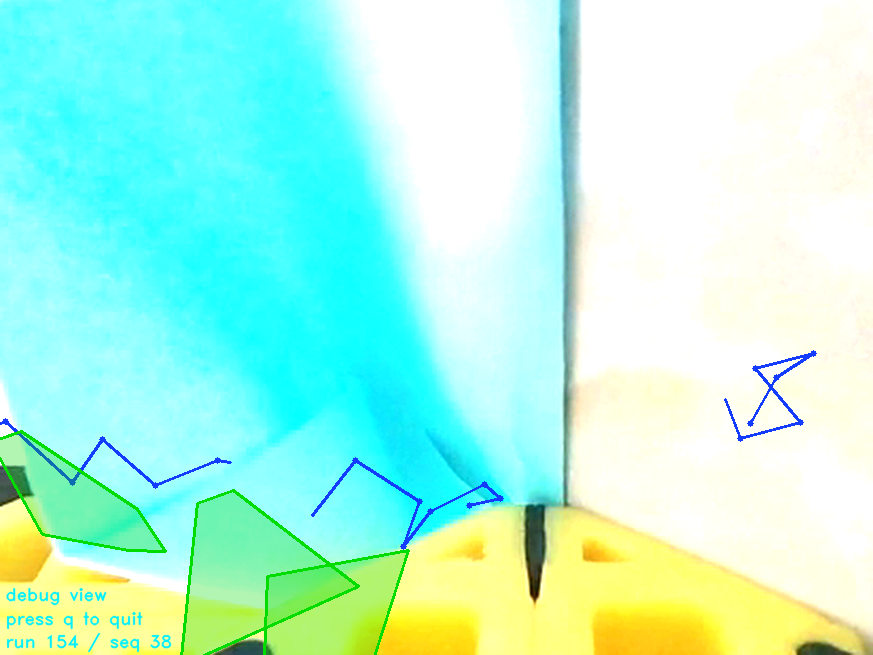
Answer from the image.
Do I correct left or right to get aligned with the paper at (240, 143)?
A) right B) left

B

